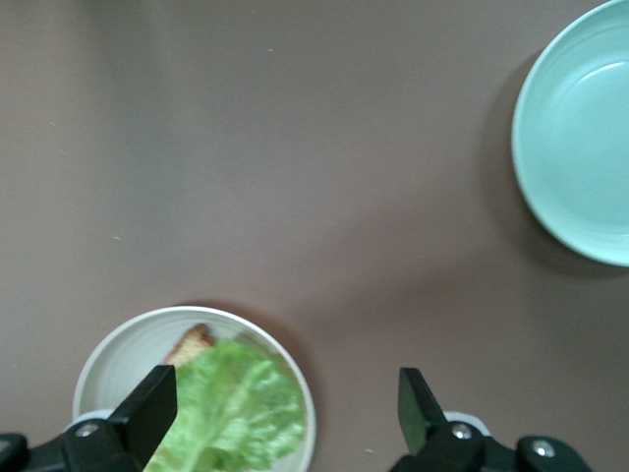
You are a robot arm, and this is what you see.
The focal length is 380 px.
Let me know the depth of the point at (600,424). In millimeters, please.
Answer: 324 millimeters.
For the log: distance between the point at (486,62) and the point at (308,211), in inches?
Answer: 7 inches.
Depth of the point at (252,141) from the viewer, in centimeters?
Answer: 32 centimeters.
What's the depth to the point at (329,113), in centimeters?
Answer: 31 centimeters.
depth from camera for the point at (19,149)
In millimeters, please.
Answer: 331 millimeters.
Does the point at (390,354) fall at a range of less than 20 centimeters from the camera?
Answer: No.
